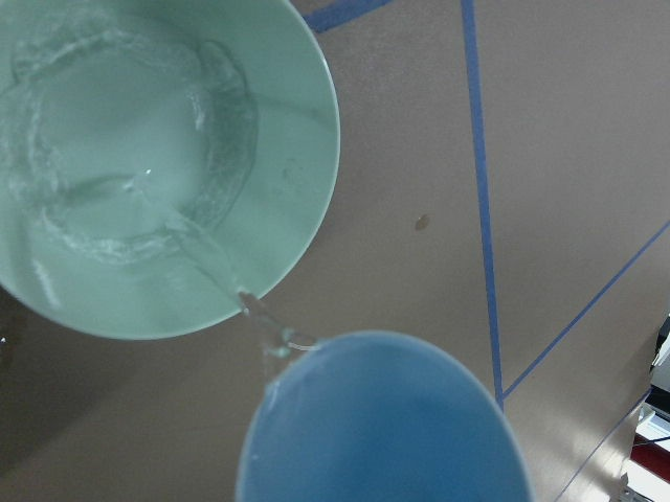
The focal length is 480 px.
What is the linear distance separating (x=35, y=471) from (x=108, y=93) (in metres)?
0.157

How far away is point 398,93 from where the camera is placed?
0.252 meters

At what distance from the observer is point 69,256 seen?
0.168 meters

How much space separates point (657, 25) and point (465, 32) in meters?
0.251

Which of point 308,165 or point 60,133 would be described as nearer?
point 60,133

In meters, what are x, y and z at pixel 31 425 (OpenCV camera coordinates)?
(-0.121, 0.070, 0.192)

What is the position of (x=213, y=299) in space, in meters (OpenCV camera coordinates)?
(-0.046, 0.019, 0.182)

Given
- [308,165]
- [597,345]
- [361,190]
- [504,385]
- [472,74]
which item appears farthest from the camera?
[597,345]

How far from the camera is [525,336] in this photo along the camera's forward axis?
17.83 inches

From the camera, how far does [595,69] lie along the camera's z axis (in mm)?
366

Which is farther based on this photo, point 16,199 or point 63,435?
point 63,435

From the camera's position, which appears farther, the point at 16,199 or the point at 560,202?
the point at 560,202

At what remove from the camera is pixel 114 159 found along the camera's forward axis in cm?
17.5

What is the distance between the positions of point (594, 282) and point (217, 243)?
453mm

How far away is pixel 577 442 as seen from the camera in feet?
2.267

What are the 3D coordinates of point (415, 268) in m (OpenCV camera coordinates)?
(0.052, 0.012, 0.313)

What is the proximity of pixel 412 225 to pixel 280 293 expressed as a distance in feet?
0.319

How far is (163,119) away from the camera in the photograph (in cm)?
18.1

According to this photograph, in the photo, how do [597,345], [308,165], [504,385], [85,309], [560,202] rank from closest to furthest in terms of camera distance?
[85,309]
[308,165]
[560,202]
[504,385]
[597,345]

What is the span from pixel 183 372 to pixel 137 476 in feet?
0.186

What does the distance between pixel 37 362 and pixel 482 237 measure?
11.03 inches

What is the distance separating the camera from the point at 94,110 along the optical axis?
16.6 centimetres

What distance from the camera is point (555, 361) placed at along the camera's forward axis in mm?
522
